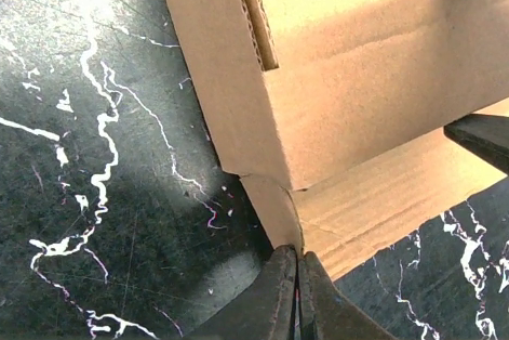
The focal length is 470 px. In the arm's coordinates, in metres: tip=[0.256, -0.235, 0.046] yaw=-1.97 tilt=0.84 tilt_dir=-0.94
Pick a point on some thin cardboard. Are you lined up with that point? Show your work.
Thin cardboard: pixel (345, 41)
Where the gripper would land, going straight down: (257, 237)
Offset right in the image ~ 0.000 m
Offset up in the image ~ 0.063 m
Image right, in the arm's axes = (cos(yaw), sin(yaw)) = (cos(-1.97), sin(-1.97)) = (-0.389, -0.921)
Image up, in the arm's axes = (-sin(yaw), cos(yaw)) = (0.921, -0.389)
Move = offset right * image right + offset up * image up = 0.000 * (-0.389, -0.921) + 0.063 * (0.921, -0.389) = (0.058, -0.025) m
Target = tip + move = (0.256, -0.235) + (0.058, -0.025) = (0.314, -0.260) m
Distance to move = sqrt(0.058**2 + (-0.025)**2) = 0.063 m
Lined up (within 0.02 m)? 0.063 >= 0.02, so no
